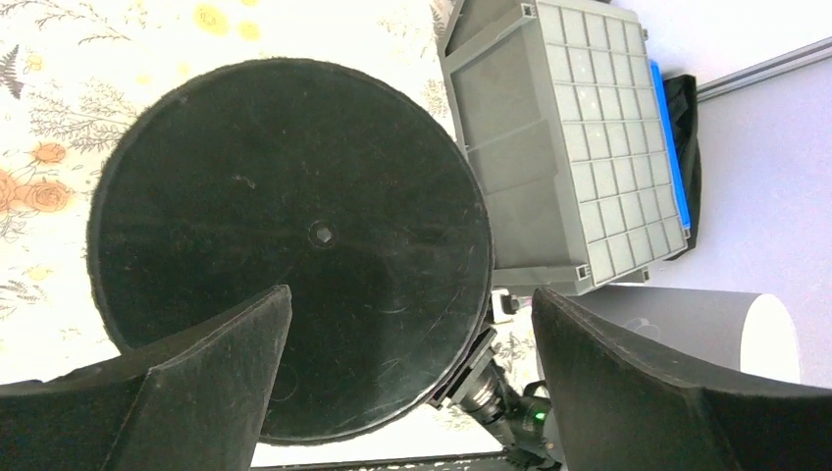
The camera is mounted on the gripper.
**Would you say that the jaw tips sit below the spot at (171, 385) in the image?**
No.

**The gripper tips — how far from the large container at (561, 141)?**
I'd put it at 16.6 inches.

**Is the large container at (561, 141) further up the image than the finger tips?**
Yes.

